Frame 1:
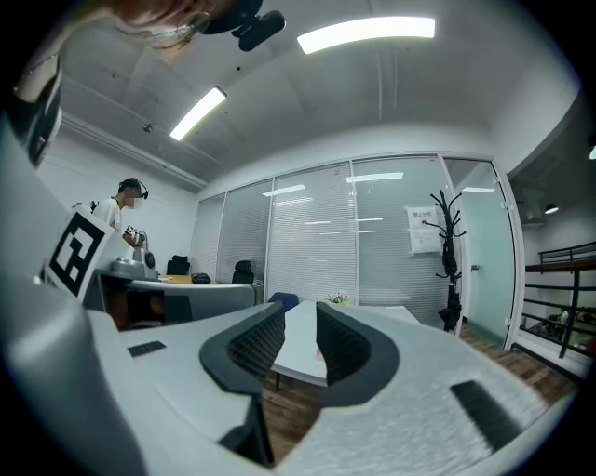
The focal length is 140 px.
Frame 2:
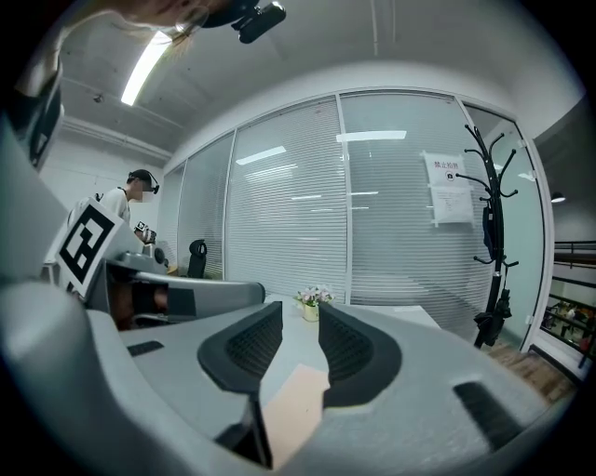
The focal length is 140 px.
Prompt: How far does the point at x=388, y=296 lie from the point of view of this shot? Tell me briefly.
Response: About 0.72 m from the camera.

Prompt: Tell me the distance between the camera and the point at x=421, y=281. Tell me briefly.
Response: 0.65 m, roughly.

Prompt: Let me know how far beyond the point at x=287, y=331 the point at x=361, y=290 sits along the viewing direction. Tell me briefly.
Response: 0.25 m.

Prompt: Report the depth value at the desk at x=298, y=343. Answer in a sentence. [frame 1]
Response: It's 0.59 m away.

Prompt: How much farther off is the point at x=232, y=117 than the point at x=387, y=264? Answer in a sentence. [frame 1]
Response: The point at x=232, y=117 is farther by 0.89 m.

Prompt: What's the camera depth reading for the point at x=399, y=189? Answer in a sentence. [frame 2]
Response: Its depth is about 0.72 m.

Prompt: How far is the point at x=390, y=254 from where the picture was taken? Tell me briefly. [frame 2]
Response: 0.73 m or so.

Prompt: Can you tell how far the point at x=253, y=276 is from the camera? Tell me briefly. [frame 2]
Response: 1.06 m or so.

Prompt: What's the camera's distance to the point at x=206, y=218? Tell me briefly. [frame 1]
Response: Around 2.57 m.

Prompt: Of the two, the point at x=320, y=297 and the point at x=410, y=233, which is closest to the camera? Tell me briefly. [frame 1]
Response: The point at x=410, y=233, I think.

